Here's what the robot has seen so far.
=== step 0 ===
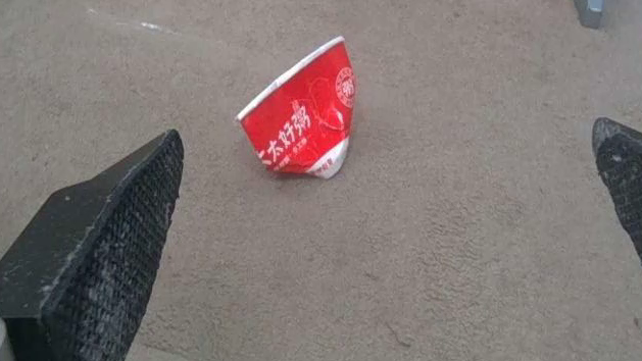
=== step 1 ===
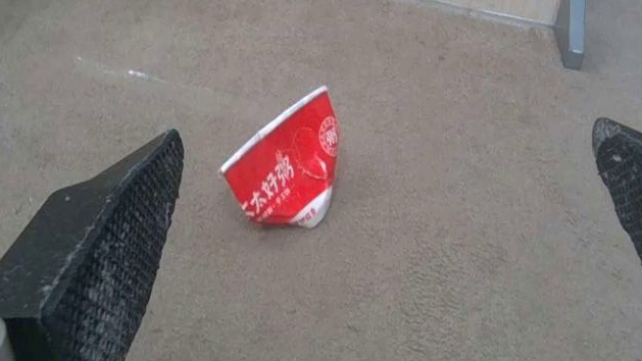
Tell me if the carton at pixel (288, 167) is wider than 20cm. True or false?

false

